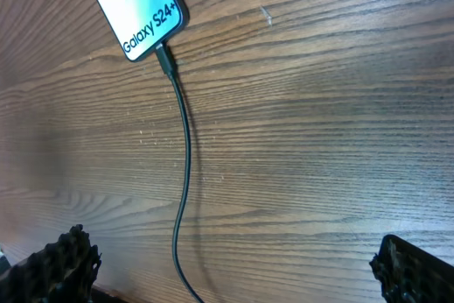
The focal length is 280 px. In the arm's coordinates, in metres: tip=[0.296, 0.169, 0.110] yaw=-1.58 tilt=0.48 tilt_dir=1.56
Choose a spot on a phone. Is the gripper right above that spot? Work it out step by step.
Phone: at (145, 10)
Where the gripper would land: (324, 130)
Error right in the image ≈ -0.142 m
Error up in the image ≈ 0.074 m
Image right, in the arm's axes = (cos(yaw), sin(yaw)) = (cos(-1.58), sin(-1.58)) = (-0.009, -1.000)
Image up, in the arm's axes = (-sin(yaw), cos(yaw)) = (1.000, -0.009)
Move = error right × image right + error up × image up = -0.142 × (-0.009, -1.000) + 0.074 × (1.000, -0.009) = (0.075, 0.141) m
Goal = tip + move = (0.296, 0.169) + (0.075, 0.141) = (0.371, 0.310) m
Length of the move = √(0.075² + 0.141²) = 0.160 m
Lined up (within 0.02 m)? 0.160 ≥ 0.02, so no
